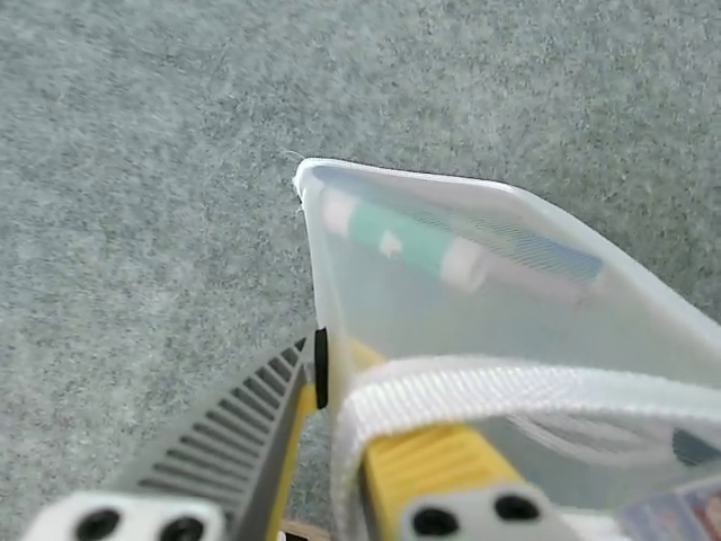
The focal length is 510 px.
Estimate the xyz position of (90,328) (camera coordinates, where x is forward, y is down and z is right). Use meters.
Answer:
(0.265, 0.032, -0.134)

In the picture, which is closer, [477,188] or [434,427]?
[434,427]

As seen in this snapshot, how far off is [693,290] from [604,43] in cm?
15.8

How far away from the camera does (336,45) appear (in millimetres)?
275

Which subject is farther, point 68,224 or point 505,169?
point 505,169

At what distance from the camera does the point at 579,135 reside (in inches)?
11.72

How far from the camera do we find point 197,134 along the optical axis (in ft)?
0.878

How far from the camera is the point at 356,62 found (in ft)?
0.909

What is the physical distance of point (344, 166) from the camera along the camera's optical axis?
10.73 inches

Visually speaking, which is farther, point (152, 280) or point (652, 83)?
point (652, 83)

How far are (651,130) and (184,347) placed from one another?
0.295 metres

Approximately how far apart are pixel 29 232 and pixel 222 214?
0.095 metres

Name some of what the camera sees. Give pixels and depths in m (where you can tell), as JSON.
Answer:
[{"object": "white strap", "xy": [507, 389], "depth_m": 0.102}, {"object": "clear pouch", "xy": [484, 339]}, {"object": "green-and-white pen", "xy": [406, 241]}]

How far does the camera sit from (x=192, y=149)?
26.7cm

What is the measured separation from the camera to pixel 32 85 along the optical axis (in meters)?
0.255

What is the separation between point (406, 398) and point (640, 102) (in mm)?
287

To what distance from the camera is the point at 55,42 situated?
0.256 metres

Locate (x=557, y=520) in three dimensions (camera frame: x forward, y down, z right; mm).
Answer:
(69, 34, 28)
